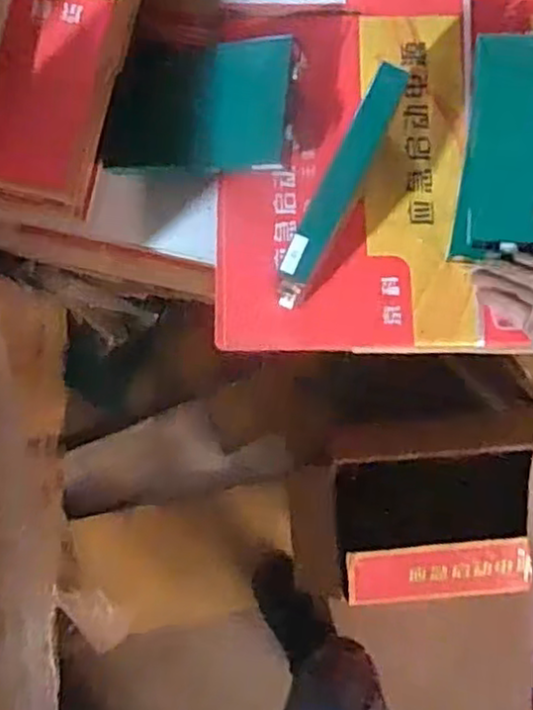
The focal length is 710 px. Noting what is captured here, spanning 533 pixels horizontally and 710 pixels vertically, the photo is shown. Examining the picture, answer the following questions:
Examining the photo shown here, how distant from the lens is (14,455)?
0.936 meters

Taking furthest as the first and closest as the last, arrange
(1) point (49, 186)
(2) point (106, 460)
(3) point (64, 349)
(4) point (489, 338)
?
(2) point (106, 460) > (3) point (64, 349) > (4) point (489, 338) > (1) point (49, 186)

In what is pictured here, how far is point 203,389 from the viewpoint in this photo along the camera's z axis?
1.342 meters

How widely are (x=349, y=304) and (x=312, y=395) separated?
575 millimetres

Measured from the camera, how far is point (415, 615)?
1245 millimetres

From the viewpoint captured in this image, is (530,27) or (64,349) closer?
(530,27)

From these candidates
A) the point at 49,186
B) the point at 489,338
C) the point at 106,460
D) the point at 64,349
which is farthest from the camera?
the point at 106,460

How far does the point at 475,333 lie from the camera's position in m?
0.730

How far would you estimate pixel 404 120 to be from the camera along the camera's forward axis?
0.752 metres

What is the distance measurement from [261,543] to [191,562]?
0.221m

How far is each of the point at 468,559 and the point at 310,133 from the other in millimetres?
643

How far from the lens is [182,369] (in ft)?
4.390

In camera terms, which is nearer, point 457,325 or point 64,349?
point 457,325

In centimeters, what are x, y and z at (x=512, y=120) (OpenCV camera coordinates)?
(24.6, -23.4, 69.3)

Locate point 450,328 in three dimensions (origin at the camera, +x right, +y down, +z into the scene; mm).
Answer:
(190, -28, 733)

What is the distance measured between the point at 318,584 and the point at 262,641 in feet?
0.876

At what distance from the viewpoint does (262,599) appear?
1302mm

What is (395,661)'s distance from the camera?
1244 mm

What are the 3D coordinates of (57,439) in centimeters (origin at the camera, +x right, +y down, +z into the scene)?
(-34.1, 13.7, 116.7)

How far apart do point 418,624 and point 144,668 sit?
0.499 meters

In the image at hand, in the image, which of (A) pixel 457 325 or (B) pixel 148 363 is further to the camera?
(B) pixel 148 363

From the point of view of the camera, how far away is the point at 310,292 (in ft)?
2.422

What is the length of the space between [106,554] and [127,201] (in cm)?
78.8
